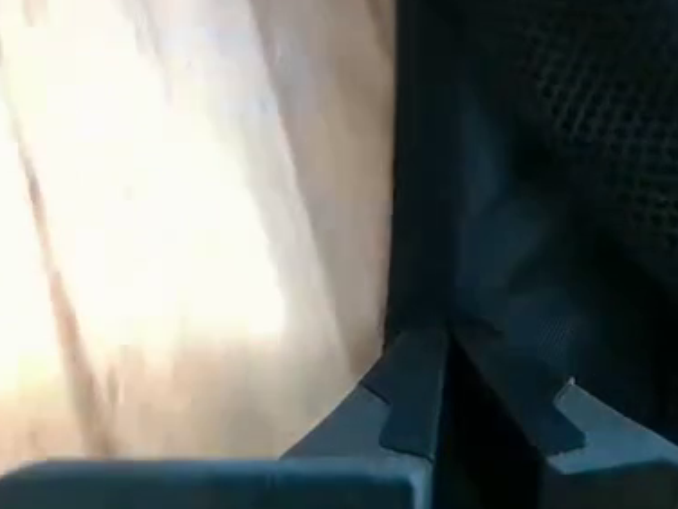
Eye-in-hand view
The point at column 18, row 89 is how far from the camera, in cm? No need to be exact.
The camera is 9 centimetres from the point at column 18, row 89.
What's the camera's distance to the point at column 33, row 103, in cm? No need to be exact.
I'd estimate 9 centimetres.
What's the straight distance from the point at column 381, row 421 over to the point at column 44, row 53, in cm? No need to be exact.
They're about 8 centimetres apart.
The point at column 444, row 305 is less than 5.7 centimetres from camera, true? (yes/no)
no
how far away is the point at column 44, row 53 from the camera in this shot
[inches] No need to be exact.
4 inches from the camera.
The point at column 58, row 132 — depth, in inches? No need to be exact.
Roughly 4 inches from the viewpoint.
